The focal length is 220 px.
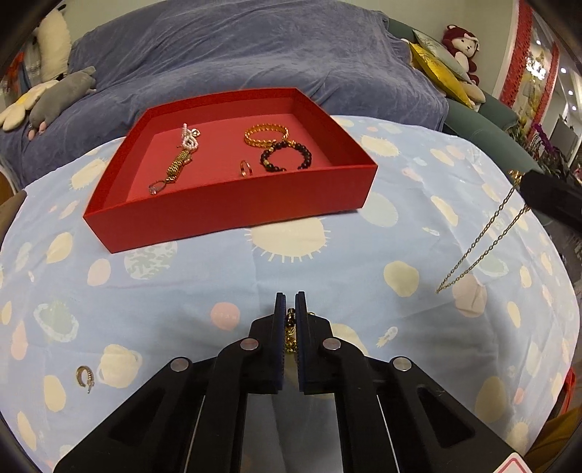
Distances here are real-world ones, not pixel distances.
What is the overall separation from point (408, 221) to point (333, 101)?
27.58 inches

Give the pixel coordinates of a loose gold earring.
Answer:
[84,376]

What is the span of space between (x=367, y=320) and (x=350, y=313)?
1.3 cm

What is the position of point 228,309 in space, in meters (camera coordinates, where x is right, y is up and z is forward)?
(-0.042, -0.043, 0.141)

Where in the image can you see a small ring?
[245,167]

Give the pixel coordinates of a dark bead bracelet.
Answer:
(286, 156)

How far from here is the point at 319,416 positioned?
4.06 inches

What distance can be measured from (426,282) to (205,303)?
17.4 centimetres

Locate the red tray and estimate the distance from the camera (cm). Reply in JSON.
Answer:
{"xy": [232, 209], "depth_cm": 16.2}

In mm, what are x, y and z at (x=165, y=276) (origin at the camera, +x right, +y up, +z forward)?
(-95, -24, 148)

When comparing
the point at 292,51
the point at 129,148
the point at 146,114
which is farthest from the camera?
the point at 292,51

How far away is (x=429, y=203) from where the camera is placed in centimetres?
22.9

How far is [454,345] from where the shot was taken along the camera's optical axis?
13.1 centimetres

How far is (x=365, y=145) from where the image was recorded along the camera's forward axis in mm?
297

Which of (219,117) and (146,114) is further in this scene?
(219,117)

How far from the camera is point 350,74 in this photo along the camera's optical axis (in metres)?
0.687

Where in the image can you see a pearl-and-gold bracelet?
[180, 158]

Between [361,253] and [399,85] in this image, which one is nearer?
[361,253]

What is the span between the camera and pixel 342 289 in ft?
0.517

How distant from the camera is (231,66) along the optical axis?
613 millimetres

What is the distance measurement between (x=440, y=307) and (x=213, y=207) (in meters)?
0.195

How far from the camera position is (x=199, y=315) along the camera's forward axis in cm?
13.5

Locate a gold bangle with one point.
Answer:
(266, 132)
